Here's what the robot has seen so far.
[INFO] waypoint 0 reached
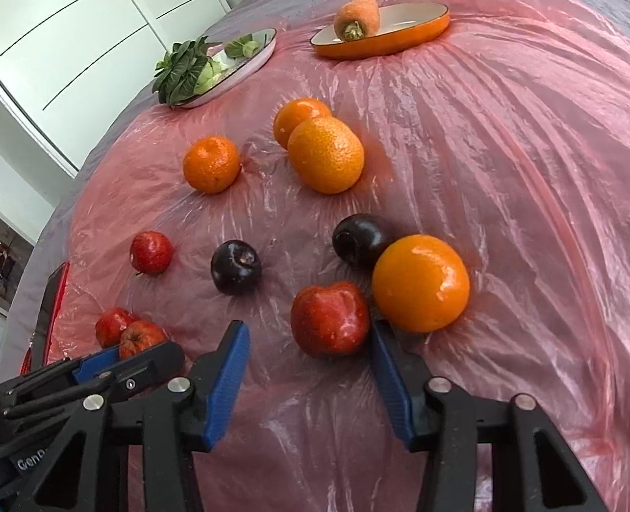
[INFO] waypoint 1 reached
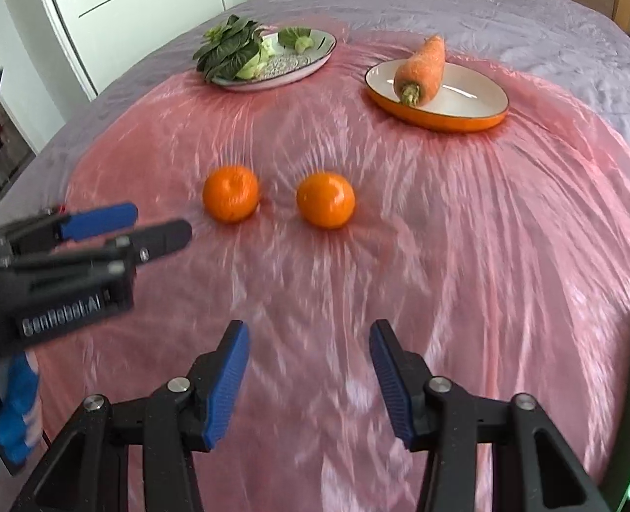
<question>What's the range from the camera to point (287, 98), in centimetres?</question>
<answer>30.6 cm</answer>
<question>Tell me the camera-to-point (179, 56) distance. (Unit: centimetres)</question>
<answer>44.5 cm</answer>
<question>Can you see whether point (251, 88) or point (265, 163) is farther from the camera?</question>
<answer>point (251, 88)</answer>
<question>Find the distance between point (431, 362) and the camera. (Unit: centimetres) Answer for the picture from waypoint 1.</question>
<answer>15.0 cm</answer>
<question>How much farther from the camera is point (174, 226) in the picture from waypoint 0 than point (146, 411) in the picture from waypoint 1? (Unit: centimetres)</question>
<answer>14.6 cm</answer>
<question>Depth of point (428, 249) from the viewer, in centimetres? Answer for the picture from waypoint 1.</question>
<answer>18.5 cm</answer>
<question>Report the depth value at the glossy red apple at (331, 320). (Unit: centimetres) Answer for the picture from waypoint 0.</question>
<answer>10.5 cm</answer>
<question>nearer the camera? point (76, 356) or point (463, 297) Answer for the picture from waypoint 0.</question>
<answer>point (463, 297)</answer>
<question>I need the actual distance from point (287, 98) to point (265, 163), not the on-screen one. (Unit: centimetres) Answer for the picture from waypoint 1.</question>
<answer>11.0 cm</answer>
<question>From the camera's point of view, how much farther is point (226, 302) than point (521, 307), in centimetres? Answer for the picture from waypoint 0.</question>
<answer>6.6 cm</answer>
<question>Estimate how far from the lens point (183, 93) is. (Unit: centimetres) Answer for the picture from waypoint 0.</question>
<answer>33.9 cm</answer>
